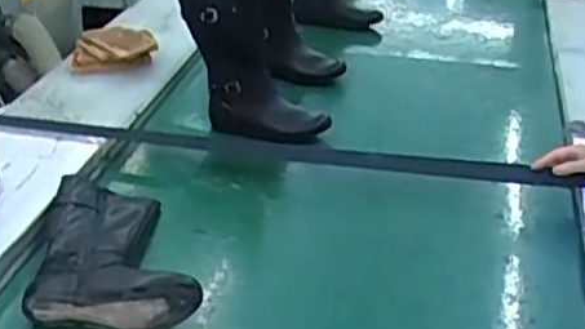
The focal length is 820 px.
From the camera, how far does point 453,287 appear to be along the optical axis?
1224mm

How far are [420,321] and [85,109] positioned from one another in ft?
2.91

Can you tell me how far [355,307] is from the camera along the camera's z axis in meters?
1.22

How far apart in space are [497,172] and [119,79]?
34.32 inches

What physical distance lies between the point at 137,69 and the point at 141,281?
2.869 feet

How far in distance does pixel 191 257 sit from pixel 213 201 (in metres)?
0.20

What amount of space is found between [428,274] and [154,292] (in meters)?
0.42

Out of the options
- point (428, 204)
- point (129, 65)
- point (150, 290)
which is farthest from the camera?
point (129, 65)

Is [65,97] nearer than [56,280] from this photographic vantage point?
No

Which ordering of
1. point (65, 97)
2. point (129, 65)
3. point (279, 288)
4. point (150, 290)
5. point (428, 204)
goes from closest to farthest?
point (150, 290) < point (279, 288) < point (428, 204) < point (65, 97) < point (129, 65)

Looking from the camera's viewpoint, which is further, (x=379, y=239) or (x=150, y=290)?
(x=379, y=239)

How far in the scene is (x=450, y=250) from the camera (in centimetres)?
131.8

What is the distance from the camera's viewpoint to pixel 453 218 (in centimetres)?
141.6

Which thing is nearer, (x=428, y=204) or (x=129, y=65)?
(x=428, y=204)

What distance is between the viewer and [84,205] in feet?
4.42

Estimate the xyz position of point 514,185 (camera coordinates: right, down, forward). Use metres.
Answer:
(0.393, 0.037, 1.454)

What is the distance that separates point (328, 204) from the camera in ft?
4.80

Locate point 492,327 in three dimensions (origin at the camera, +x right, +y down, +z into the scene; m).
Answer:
(0.287, 0.233, 1.176)

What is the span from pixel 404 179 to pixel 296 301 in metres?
0.34

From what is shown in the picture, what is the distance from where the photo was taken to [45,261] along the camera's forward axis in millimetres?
1256

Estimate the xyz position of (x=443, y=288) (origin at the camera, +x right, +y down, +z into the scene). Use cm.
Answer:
(22.5, 18.4, 122.0)

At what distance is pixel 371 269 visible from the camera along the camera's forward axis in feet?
4.26

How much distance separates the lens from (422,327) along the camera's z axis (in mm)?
1160
